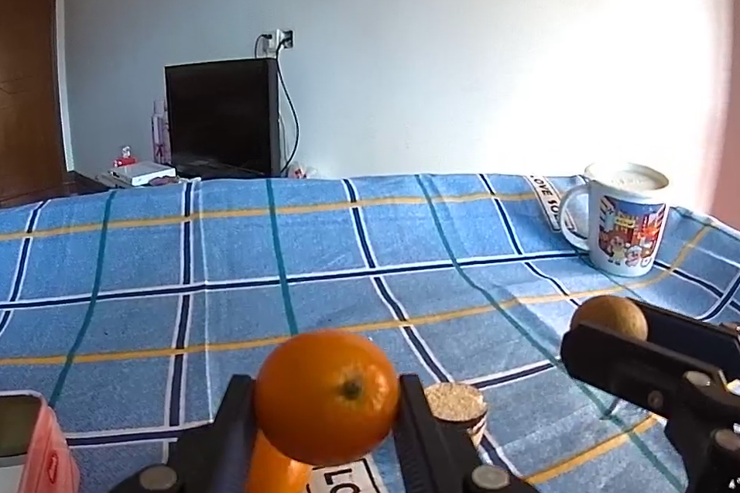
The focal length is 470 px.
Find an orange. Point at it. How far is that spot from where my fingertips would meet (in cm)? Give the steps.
Where the fingertips would meet: pixel (323, 392), depth ≈ 13.1 cm
Orange: pixel (327, 390), depth ≈ 9.8 cm
Forward = object depth - fingertip depth = 9.8 - 13.1 = -3.3 cm
Right of the fingertips ≈ 0.1 cm
Down from the fingertips ≈ -0.9 cm
Distance = sqrt(forward^2 + right^2 + down^2) = sqrt((-3.3)^2 + 0.1^2 + (-0.9)^2) = 3.4 cm
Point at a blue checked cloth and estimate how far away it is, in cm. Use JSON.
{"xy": [125, 306], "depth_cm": 34.3}
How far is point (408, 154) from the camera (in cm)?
144.1
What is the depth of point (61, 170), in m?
3.86
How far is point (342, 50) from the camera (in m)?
1.49
